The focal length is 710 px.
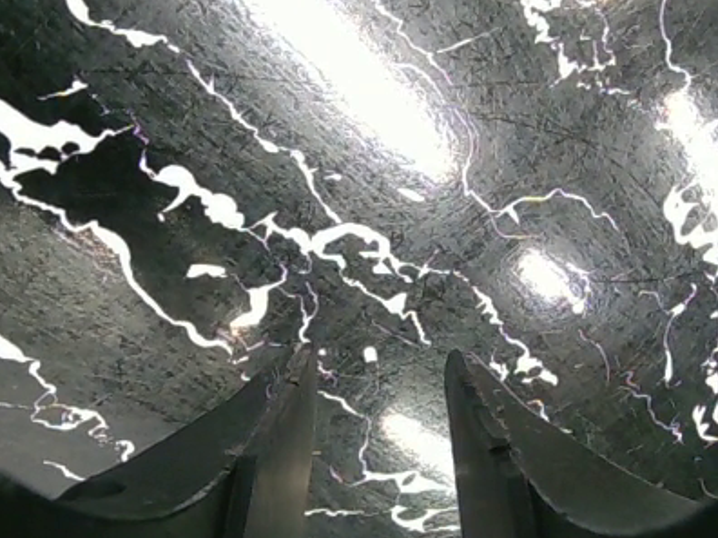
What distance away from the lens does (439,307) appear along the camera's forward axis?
254mm

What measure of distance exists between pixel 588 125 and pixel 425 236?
0.233 feet

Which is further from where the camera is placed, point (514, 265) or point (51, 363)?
point (514, 265)

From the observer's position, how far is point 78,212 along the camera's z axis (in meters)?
0.195

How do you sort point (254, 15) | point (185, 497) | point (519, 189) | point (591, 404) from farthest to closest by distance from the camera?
1. point (591, 404)
2. point (519, 189)
3. point (254, 15)
4. point (185, 497)

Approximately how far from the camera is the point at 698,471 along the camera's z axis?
0.366 metres

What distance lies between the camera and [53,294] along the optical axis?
201 millimetres

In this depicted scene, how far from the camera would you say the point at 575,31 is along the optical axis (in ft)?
0.750

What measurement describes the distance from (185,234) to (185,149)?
0.025 m

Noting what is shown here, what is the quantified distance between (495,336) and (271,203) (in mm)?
107

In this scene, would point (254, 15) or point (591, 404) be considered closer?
point (254, 15)

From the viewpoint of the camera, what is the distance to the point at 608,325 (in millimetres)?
292

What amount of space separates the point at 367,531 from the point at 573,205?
0.506 ft

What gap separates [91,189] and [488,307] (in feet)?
0.472

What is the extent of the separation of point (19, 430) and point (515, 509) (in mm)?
184

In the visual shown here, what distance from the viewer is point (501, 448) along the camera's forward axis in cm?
9.1

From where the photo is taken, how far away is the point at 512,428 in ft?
0.321

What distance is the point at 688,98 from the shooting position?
0.258 meters

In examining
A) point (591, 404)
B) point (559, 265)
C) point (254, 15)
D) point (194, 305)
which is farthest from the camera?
point (591, 404)

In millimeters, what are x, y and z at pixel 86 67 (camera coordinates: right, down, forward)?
(-68, -51, 181)

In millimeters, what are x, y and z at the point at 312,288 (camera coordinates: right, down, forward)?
(-15, 7, 232)

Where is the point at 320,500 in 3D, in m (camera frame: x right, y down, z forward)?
(-0.015, 0.089, 0.271)

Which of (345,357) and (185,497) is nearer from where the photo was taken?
(185,497)
